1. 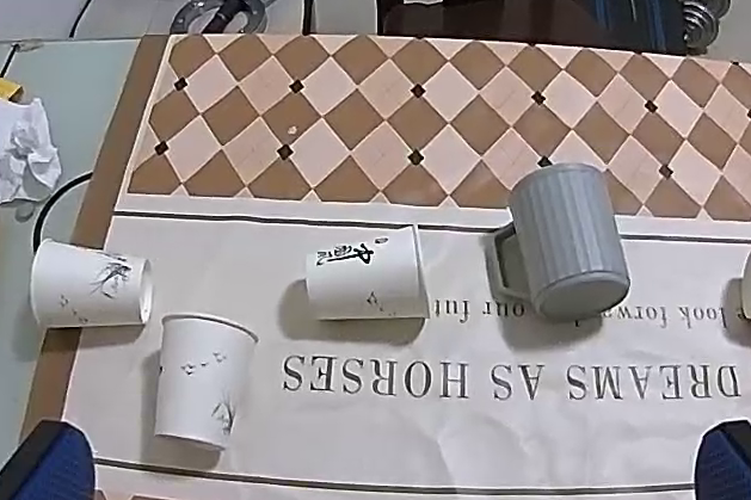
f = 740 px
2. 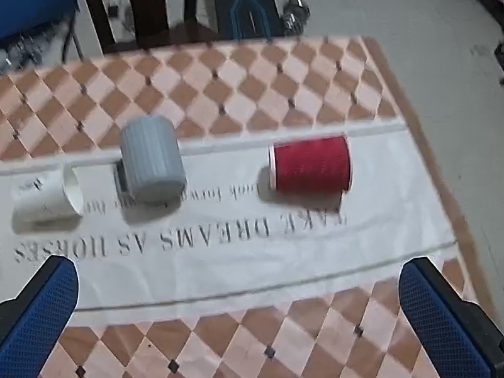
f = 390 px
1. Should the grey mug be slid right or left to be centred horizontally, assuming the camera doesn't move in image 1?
left
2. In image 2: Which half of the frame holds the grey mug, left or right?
left
